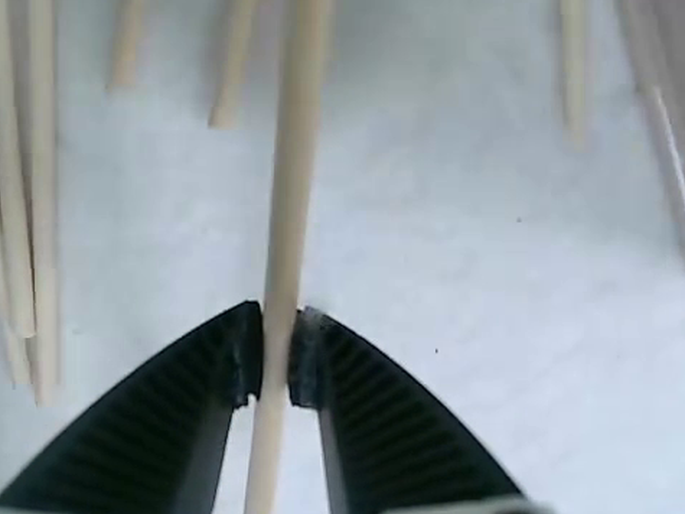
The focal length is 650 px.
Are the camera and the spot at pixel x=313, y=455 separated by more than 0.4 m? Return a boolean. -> False
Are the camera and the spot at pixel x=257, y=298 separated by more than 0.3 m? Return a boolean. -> False
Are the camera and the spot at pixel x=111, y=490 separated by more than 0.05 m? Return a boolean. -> True
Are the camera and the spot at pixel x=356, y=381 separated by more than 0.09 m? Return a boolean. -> True
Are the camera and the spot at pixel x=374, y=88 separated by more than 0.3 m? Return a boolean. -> False
